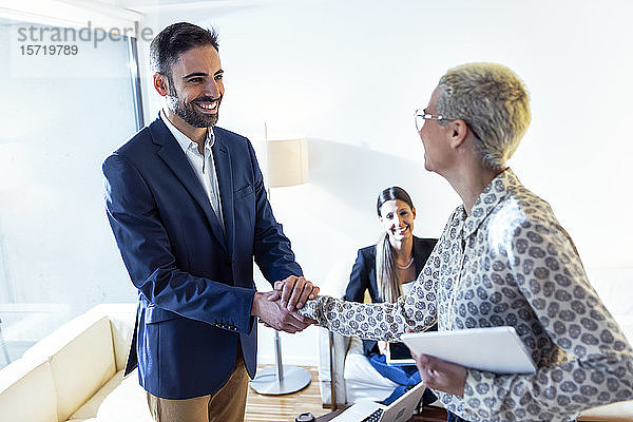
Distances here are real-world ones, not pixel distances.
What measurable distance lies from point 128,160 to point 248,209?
16.3 inches

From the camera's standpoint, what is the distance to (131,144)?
1906mm

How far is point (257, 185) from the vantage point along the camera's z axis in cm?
222

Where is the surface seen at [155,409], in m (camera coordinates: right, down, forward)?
(-0.49, 0.60, 2.04)

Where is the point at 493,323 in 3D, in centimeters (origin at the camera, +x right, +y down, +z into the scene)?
(34, 22, 131)

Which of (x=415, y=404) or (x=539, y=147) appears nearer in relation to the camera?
(x=415, y=404)

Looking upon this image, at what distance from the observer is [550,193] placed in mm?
4059

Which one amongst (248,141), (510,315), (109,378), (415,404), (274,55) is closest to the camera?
(510,315)

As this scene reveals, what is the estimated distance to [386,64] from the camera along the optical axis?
13.5ft

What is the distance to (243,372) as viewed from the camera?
2.21 metres

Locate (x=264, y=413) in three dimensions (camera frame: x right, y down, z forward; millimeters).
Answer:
(-291, 1127, 3758)

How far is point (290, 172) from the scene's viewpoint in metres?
3.91

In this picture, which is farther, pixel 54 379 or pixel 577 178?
pixel 577 178

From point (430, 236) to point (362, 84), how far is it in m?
1.05

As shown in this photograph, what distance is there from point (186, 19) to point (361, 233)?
1769 millimetres

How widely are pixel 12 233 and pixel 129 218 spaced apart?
1.78 meters

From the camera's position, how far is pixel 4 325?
10.8 ft

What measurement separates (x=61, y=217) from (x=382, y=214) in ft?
5.88

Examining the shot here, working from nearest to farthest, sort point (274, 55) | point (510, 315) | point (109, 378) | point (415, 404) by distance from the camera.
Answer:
1. point (510, 315)
2. point (415, 404)
3. point (109, 378)
4. point (274, 55)

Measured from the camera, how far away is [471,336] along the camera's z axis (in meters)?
1.20

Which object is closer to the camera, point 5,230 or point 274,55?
point 5,230

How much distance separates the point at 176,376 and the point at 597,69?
121 inches

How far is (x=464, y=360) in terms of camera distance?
4.33ft
